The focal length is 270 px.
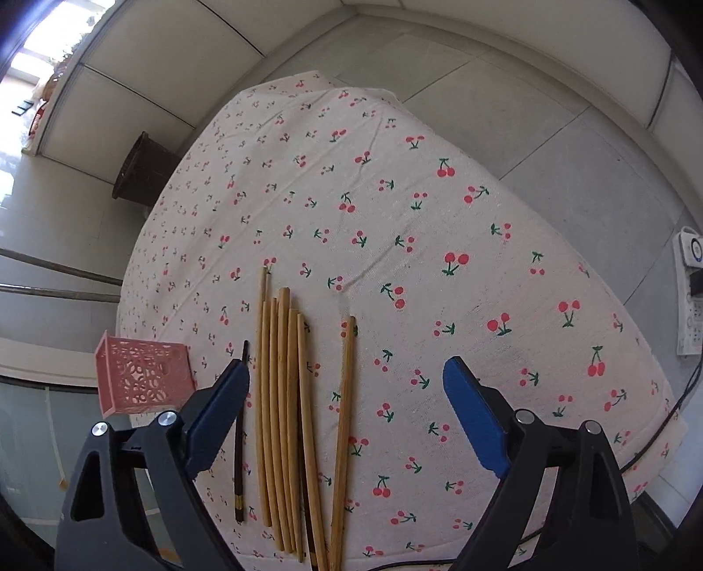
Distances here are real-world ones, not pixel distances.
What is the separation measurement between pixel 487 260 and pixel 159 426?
17.0 cm

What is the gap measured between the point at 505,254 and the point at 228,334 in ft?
0.750

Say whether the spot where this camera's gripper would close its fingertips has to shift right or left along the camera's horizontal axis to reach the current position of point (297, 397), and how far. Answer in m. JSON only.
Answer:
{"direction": "left", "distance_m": 0.036}

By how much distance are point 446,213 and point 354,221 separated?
2.56 inches

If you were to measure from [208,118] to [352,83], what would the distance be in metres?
0.645

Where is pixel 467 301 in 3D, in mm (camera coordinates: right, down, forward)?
(68, 6, 143)

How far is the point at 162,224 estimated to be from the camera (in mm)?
348

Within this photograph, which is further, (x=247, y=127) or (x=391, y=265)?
(x=247, y=127)

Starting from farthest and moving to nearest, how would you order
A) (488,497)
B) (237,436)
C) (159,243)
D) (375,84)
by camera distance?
(375,84) → (159,243) → (237,436) → (488,497)

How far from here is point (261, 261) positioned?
0.225 m

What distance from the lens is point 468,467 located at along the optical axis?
12.2 cm

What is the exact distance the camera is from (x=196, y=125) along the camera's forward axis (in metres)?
0.833

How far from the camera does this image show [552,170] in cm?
33.4

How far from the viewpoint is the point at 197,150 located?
343 millimetres

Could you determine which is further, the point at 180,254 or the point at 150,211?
the point at 150,211

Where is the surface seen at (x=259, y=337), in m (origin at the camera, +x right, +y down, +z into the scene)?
(-0.068, 0.037, 0.203)

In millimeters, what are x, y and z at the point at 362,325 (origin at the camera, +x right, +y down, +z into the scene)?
(10, 22, 171)

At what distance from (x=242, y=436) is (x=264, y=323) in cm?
10.9

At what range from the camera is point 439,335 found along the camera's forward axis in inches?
5.80

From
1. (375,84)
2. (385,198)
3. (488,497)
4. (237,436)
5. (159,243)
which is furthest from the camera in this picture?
(375,84)

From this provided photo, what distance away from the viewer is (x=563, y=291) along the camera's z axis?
115 millimetres

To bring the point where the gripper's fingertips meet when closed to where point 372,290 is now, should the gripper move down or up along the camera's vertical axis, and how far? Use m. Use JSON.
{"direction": "up", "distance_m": 0.036}

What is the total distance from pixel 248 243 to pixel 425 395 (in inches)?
7.67

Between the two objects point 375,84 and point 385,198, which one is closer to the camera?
point 385,198

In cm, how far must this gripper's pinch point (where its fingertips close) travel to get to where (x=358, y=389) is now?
4.4

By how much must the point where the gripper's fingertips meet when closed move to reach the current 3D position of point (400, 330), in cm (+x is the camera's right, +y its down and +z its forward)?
(3.1, -1.2, 3.0)

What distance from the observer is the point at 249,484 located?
0.632 ft
